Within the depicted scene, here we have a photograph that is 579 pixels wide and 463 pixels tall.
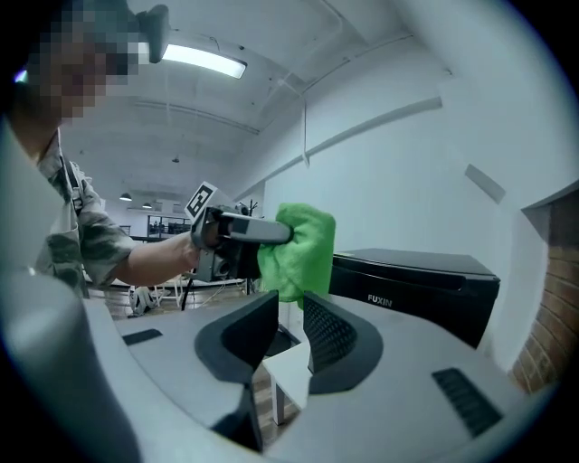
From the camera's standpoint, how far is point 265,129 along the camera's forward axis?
2.21 meters

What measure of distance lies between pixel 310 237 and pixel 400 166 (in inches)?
36.70

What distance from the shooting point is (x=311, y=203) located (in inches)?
50.23

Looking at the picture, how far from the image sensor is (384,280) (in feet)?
0.74

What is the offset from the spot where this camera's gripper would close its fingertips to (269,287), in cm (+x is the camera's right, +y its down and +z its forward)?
(-2.0, 1.4, 3.9)

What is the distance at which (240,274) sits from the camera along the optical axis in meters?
0.20

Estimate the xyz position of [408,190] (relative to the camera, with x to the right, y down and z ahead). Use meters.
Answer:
(0.686, -0.221, 0.652)

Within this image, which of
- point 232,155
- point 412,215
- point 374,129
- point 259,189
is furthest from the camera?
point 232,155

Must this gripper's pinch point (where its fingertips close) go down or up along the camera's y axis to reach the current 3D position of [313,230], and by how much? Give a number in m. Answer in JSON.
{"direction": "up", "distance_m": 0.050}

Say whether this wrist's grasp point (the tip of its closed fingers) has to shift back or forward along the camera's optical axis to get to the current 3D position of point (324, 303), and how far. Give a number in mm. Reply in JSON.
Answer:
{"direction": "back", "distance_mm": 23}

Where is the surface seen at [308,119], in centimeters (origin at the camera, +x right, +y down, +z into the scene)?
(17.3, -121.3, 129.8)

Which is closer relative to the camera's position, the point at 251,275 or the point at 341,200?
the point at 251,275

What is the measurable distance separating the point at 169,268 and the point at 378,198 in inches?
40.38

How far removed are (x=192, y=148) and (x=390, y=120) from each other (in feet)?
12.84

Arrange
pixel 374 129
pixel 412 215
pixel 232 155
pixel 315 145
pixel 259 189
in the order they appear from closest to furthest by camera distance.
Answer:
pixel 412 215 → pixel 374 129 → pixel 315 145 → pixel 259 189 → pixel 232 155

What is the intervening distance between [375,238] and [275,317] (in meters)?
0.90

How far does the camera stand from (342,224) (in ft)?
3.31

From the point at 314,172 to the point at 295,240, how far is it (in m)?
1.25

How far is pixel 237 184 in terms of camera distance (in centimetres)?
320.4

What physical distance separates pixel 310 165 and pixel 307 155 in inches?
5.10

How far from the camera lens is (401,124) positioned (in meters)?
0.64

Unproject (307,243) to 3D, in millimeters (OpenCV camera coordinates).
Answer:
(16, 17, 144)

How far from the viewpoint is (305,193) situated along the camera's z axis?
1.35 m

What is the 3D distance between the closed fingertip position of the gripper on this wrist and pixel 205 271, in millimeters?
140

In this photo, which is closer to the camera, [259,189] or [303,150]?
[303,150]

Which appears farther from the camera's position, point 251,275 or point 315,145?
point 315,145

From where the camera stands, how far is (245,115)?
2041mm
